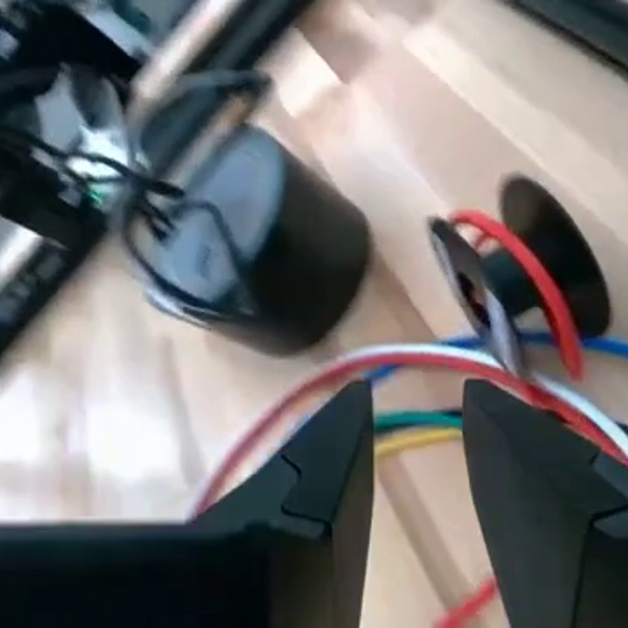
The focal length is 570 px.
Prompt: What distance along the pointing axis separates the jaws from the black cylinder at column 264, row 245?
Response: 15.0 centimeters.

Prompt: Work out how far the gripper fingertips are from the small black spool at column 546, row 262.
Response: 12.1 centimeters.

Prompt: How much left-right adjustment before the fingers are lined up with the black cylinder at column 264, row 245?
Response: 5.5 centimeters left.

